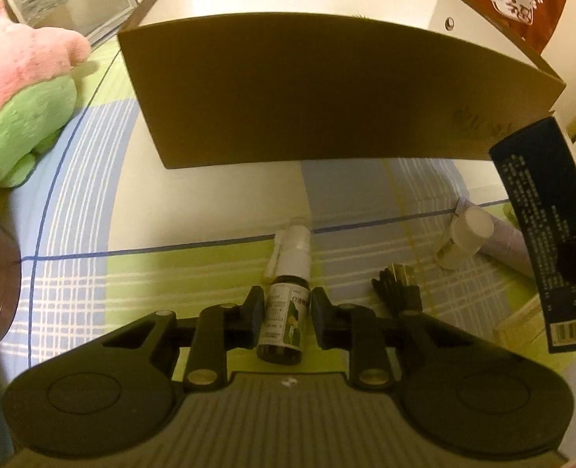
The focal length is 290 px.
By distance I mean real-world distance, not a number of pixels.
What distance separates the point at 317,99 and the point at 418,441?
0.574 feet

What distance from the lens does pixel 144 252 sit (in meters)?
0.181

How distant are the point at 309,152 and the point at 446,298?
14.7 cm

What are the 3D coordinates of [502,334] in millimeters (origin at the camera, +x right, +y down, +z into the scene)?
(161, 77, 167)

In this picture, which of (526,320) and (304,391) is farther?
(526,320)

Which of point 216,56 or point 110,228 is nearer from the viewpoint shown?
point 216,56

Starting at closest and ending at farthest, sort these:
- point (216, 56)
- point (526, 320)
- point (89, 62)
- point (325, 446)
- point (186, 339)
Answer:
point (325, 446) → point (186, 339) → point (216, 56) → point (526, 320) → point (89, 62)

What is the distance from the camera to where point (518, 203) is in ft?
0.318

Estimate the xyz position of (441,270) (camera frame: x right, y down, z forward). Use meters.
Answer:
(0.110, 0.027, 0.190)

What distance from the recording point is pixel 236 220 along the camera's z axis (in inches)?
7.74

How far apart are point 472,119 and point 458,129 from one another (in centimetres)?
1.5

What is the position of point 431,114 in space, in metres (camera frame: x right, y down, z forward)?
(0.105, -0.086, 0.183)

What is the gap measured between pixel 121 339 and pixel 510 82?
26.9 centimetres

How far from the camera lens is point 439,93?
164 millimetres

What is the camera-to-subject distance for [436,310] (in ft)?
0.579

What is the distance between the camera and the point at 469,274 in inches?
7.43

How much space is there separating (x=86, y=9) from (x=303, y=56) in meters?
0.389

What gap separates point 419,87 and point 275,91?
94mm

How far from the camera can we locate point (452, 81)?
0.153 metres

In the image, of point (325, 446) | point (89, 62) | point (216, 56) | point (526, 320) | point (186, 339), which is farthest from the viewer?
point (89, 62)

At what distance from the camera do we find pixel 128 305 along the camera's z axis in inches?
6.47

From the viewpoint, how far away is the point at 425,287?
0.603 ft

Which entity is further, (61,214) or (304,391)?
(61,214)
